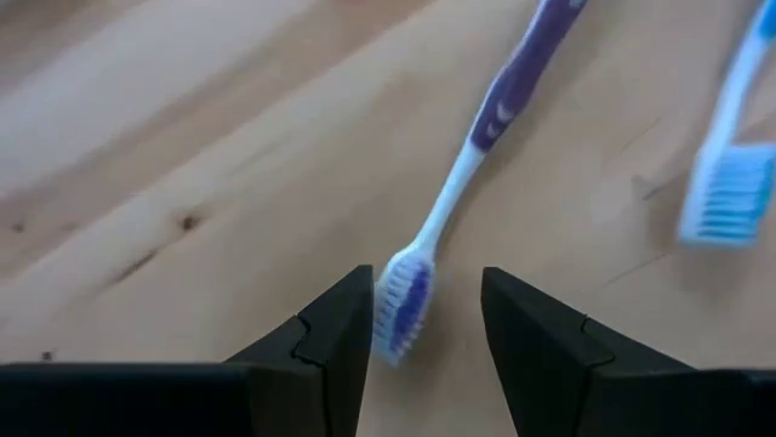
(1) How far to the side of the end effector does the blue-bristled toothbrush at column 722, row 193 lie? (Unit: cm)
Solution: right by 8.3 cm
(2) What is the separation between the fingertips and the purple toothbrush at column 509, row 98? (Unit: cm)
Solution: about 6.6 cm
(3) In this wrist-cam shot, should you move up or down to point straight at the blue-bristled toothbrush at column 722, row 193?
Solution: up
(4) distance from camera to the blue-bristled toothbrush at column 722, row 193? (Unit: cm)
Solution: about 10.9 cm
